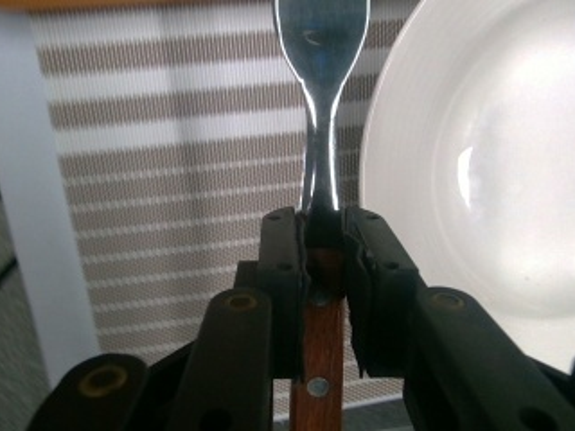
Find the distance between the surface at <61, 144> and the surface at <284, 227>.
13.5 cm.
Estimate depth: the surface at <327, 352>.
9.1 cm.
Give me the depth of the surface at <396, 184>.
16.8 cm.
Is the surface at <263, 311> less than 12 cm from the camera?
Yes.
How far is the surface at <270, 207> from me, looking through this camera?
19.4 cm.
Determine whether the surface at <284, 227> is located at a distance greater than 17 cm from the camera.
No.
